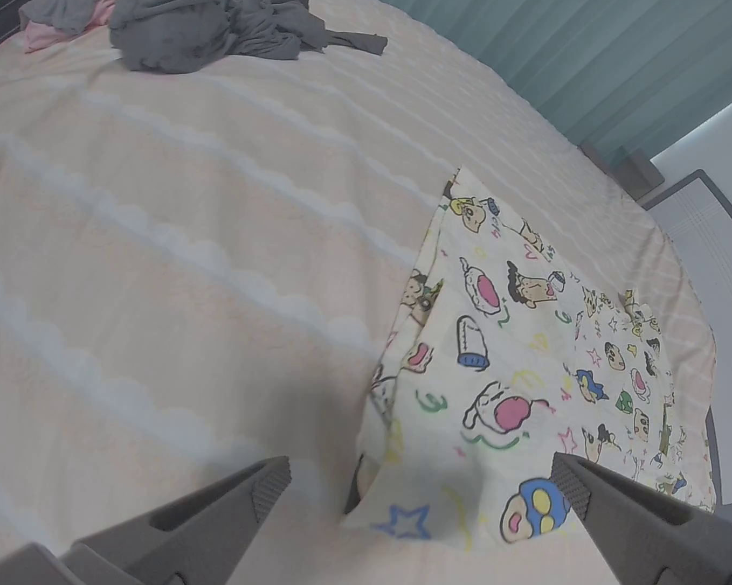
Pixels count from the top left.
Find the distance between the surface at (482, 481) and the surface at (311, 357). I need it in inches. 4.1
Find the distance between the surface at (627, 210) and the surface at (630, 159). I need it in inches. 32.9
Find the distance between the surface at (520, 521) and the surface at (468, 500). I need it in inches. 1.5
